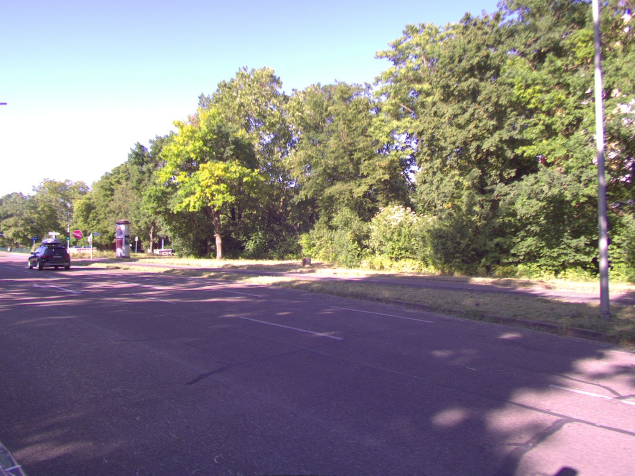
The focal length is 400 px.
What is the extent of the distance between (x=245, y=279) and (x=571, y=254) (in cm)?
1356

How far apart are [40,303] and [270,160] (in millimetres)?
33617

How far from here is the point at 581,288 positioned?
13.6m

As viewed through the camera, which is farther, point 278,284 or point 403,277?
point 403,277

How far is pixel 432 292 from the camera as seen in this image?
1274cm

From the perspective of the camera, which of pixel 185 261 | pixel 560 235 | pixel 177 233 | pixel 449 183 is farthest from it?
pixel 177 233

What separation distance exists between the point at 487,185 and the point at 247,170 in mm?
18013

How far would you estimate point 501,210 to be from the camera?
1705 cm

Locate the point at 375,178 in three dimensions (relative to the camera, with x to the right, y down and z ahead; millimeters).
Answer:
(4527, -4567, 31595)

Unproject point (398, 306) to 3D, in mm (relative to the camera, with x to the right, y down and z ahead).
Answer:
(2309, 1910, 11530)

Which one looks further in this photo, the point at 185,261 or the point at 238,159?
the point at 185,261

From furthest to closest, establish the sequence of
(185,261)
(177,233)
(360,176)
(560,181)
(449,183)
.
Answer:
(177,233), (185,261), (360,176), (449,183), (560,181)

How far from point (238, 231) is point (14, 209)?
62.1m

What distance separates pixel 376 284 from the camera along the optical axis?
16132 mm

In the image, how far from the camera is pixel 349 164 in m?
30.9

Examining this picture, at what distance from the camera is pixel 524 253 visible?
1829 centimetres

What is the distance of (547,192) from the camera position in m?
13.9

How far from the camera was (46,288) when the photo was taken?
46.7 ft

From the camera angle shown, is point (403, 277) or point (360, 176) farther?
point (360, 176)

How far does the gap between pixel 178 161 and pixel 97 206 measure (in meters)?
56.9

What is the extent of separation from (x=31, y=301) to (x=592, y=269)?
63.5ft

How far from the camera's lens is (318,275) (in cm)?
2118

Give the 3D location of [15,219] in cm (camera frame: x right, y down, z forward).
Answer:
(-5748, -331, 7226)
